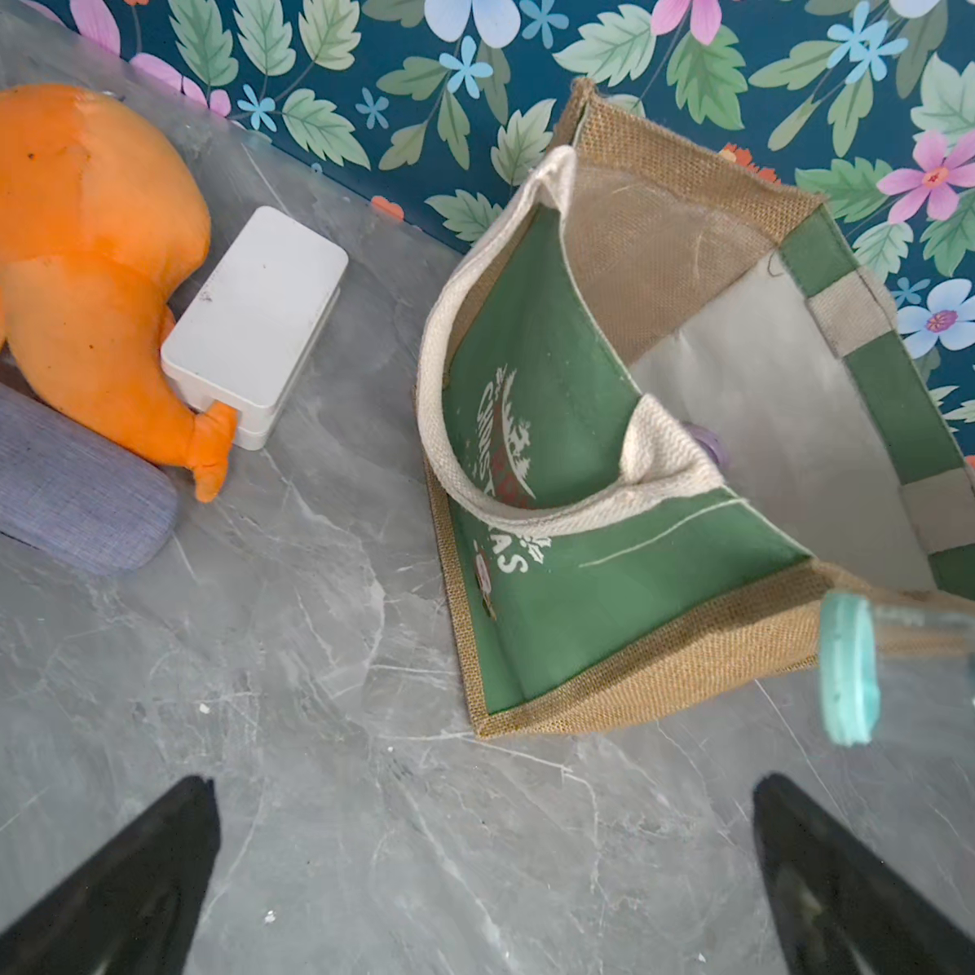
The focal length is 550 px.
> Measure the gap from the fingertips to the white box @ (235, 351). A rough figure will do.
around 31 cm
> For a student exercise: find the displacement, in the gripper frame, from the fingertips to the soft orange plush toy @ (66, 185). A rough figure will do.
left 22 cm / up 9 cm / forward 25 cm
